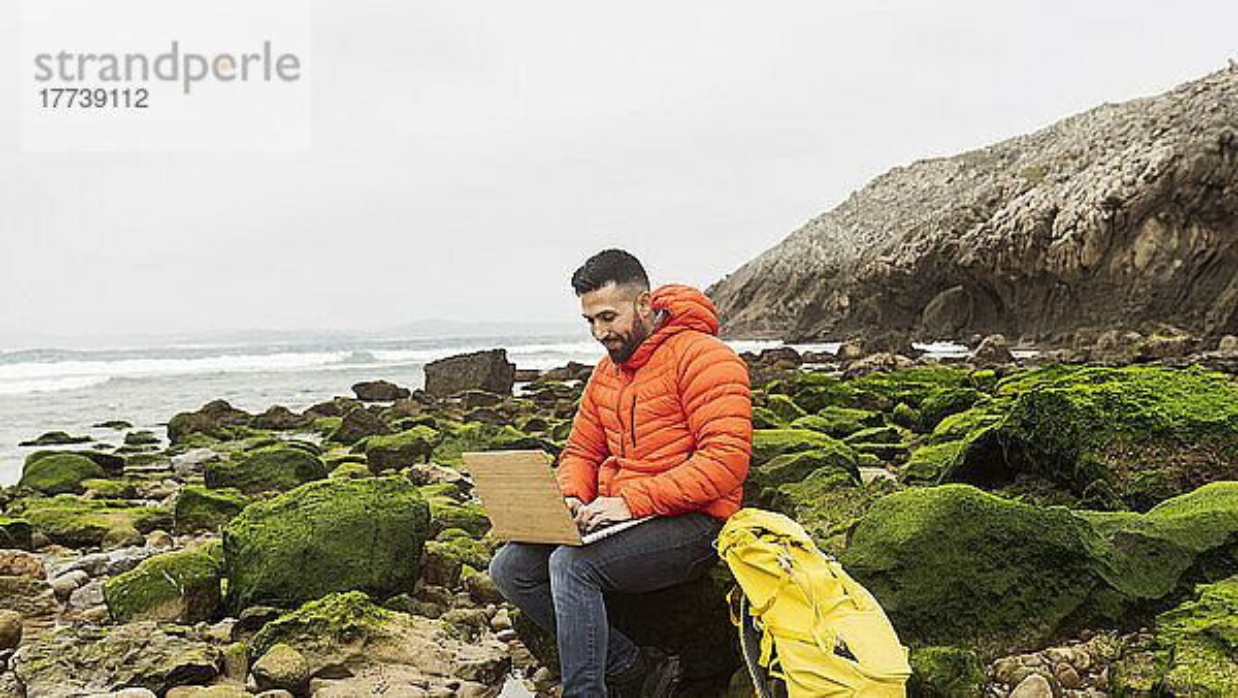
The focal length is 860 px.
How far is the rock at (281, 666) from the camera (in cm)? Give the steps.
Opposite edges: (251, 669), (311, 669)
Real span ≈ 28.3 cm
Apparent span = 311 - 251 = 60 px
Depth = focal length · real span / apparent span = 860 · 28.3 / 60 = 405.6 cm
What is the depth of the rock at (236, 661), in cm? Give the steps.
Opposite edges: (237, 642), (237, 684)
Real span ≈ 21.2 cm
Apparent span = 684 - 642 = 42 px
Depth = focal length · real span / apparent span = 860 · 21.2 / 42 = 434.1 cm
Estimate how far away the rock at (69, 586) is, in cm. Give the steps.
Opposite edges: (55, 597), (86, 572)
Real span ≈ 27.0 cm
Apparent span = √((86 - 55)² + (597 - 572)²) = 40 px
Depth = focal length · real span / apparent span = 860 · 27.0 / 40 = 580.5 cm
